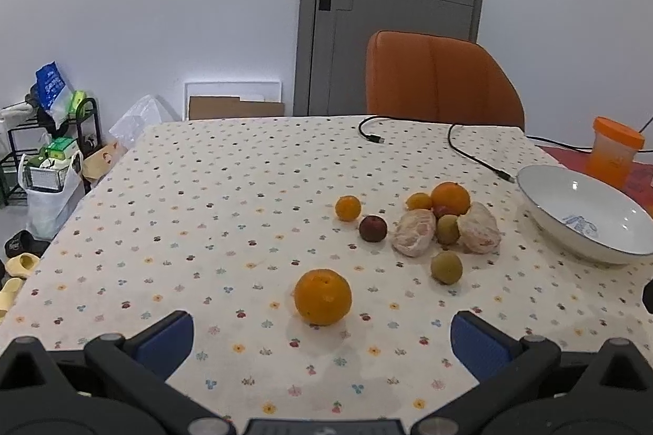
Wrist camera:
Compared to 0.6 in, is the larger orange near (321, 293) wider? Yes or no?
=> Yes.
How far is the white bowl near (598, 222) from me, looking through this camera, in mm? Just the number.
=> 417
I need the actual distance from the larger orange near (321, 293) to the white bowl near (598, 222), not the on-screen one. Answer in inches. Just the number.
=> 15.6
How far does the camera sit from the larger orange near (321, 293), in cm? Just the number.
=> 25.4
